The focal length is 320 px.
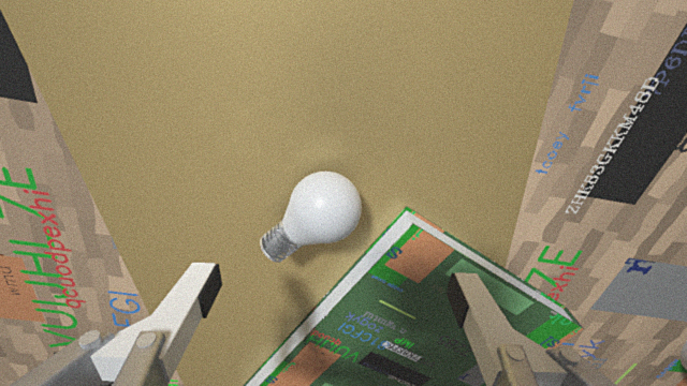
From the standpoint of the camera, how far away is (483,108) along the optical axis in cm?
14.8

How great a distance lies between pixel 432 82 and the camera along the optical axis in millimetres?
142

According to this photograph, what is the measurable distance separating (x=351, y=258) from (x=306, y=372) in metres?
0.089

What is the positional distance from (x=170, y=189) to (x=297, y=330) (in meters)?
0.123

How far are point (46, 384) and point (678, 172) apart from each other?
27.0 centimetres

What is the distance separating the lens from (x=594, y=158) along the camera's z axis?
16.2 cm

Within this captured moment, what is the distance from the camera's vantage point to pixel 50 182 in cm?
16.2

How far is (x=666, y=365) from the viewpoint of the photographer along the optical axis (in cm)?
24.7

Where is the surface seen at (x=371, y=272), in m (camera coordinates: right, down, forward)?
(0.015, 0.043, 0.171)

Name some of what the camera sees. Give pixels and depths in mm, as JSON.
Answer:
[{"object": "bulb", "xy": [315, 216], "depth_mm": 135}, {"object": "book", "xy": [407, 316], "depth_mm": 188}]

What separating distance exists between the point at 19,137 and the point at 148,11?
0.092 meters

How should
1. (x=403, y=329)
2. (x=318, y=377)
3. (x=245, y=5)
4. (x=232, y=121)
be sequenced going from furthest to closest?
(x=318, y=377), (x=403, y=329), (x=232, y=121), (x=245, y=5)

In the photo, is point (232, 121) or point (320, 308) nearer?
point (232, 121)

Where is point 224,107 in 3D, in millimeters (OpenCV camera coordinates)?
(-55, -39, 145)

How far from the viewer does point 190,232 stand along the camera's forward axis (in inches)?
6.98

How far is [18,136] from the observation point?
15.0 cm

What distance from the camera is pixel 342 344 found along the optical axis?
199mm

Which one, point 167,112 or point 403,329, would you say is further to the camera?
point 403,329
